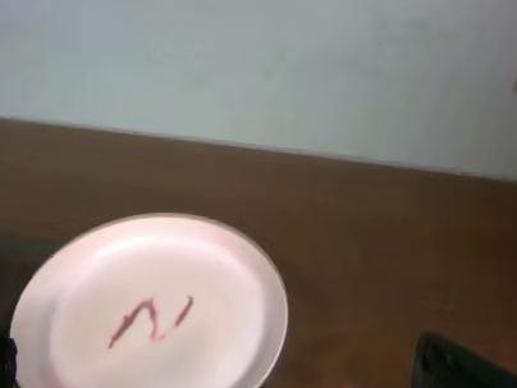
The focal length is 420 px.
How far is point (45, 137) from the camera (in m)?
0.604
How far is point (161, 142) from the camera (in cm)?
62.4
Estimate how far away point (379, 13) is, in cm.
52.4
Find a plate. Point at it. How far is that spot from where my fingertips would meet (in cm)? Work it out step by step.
Where the fingertips would meet: at (210, 350), depth ≈ 9.5 cm
Plate: at (151, 316), depth ≈ 30.7 cm
Ahead = object depth − fingertip depth = 30.7 − 9.5 = 21.2 cm
Right of the fingertips ≈ -4.4 cm
Down from the fingertips ≈ 5.3 cm
Total distance = √(ahead² + right² + down²) = √(21.2² + (-4.4)² + 5.3²) = 22.3 cm
